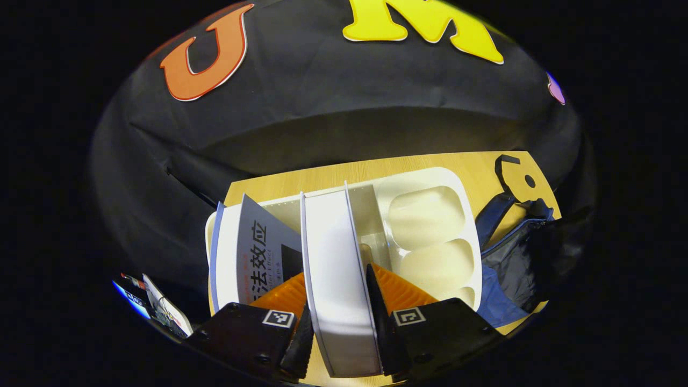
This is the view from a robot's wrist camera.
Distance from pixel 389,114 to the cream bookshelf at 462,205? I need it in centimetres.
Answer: 25.4 cm.
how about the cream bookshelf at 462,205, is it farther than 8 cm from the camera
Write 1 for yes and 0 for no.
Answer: 1
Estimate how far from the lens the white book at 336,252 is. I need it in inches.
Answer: 4.2 in.
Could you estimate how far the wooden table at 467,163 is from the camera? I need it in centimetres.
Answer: 37.8 cm.
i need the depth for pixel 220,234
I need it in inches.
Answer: 4.4 in.
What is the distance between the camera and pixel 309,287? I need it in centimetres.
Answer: 9.5 cm.
